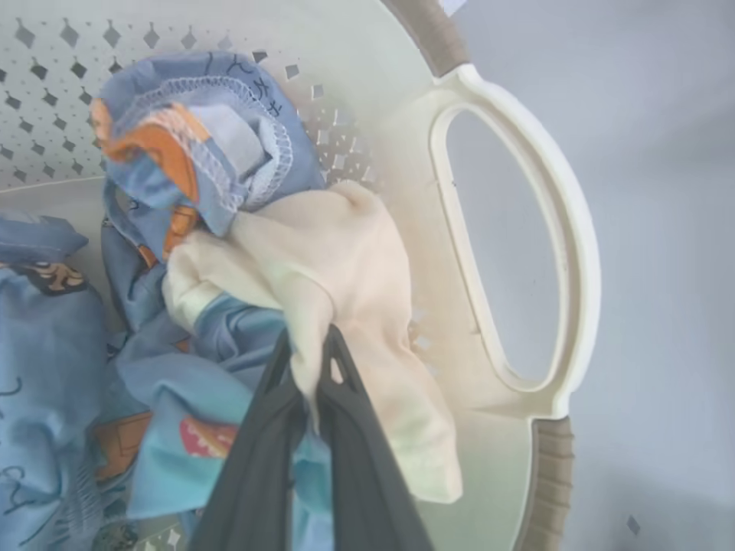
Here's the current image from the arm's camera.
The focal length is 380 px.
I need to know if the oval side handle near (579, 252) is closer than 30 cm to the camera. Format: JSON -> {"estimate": true}
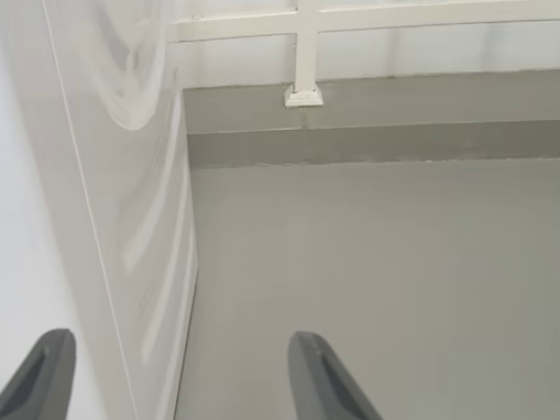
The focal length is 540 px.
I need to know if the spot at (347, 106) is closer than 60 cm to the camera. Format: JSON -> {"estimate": false}
